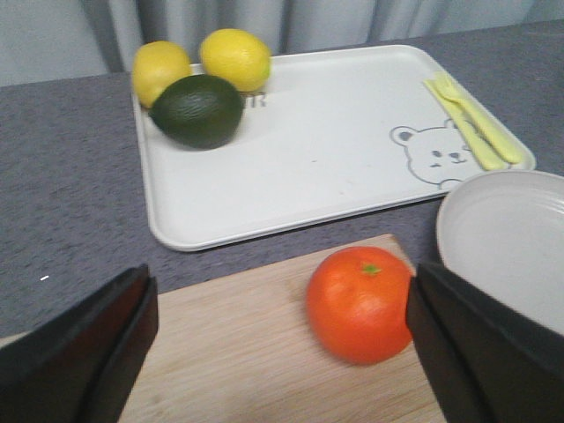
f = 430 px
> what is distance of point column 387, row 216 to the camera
15.2 in.
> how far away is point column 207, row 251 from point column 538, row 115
17.1 in.
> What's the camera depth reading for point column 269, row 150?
17.0 in.
